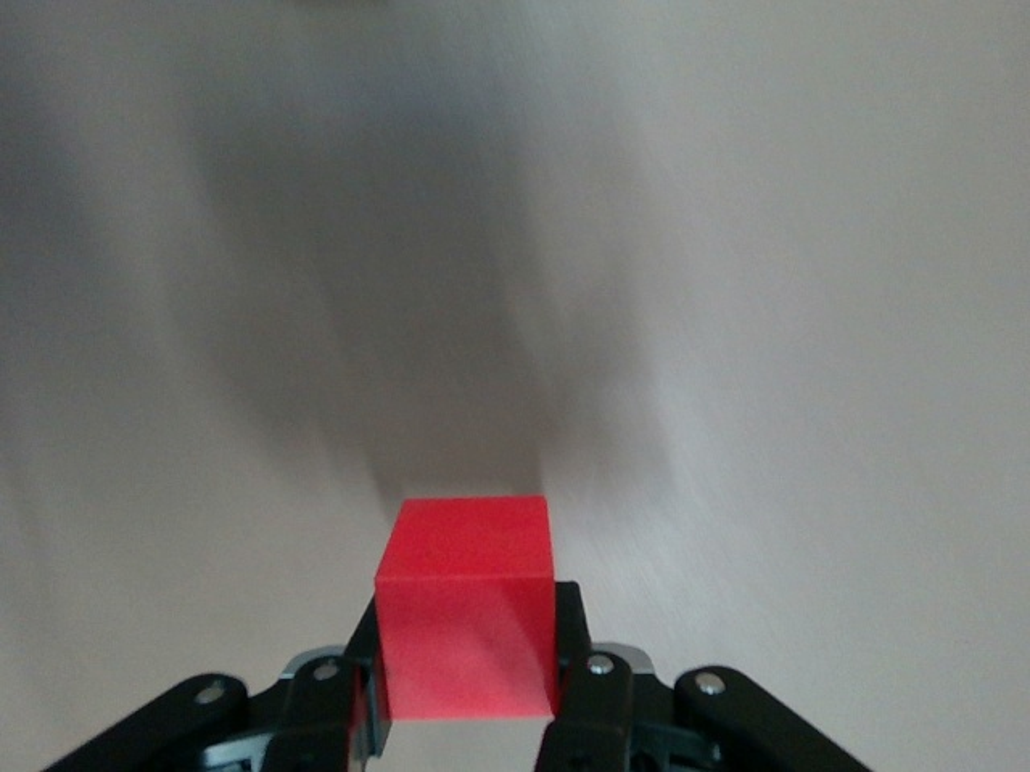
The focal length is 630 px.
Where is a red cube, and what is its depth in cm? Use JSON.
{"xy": [469, 620], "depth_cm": 11.9}
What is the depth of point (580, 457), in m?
0.191
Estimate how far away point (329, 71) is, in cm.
18.1
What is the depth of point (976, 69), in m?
0.172
